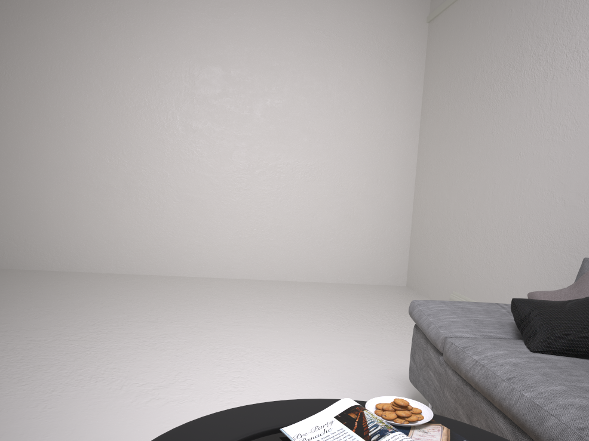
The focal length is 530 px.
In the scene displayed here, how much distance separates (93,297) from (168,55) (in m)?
2.55

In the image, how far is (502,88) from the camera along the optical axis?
4.05 metres

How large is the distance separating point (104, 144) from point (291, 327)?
291 cm

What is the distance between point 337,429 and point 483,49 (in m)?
4.06

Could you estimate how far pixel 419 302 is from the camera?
2.49 meters

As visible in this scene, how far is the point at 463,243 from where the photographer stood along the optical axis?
4.54 metres

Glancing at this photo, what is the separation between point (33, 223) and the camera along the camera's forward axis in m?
5.37

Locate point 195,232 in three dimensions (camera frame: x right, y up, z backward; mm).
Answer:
(-1029, -125, -5581)

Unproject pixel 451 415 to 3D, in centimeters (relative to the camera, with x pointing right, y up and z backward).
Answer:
(60, -75, -201)

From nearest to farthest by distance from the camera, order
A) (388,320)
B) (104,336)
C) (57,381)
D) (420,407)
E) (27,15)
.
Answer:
1. (420,407)
2. (57,381)
3. (104,336)
4. (388,320)
5. (27,15)

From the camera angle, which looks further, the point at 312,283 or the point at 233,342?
the point at 312,283

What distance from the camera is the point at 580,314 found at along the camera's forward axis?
6.48ft

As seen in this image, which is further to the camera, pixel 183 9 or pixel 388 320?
pixel 183 9

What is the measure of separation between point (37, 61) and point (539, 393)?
535cm

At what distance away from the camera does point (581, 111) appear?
10.2 ft

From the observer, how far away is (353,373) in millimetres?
2922

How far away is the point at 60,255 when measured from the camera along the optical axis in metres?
5.43

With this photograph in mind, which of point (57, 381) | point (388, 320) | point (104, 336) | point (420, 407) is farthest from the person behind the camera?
point (388, 320)

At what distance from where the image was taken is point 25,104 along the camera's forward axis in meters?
5.29

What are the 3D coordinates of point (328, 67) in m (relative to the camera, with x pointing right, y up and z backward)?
(0.36, 1.64, -5.64)

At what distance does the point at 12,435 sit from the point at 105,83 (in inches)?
160

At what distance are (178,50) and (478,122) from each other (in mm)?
3052
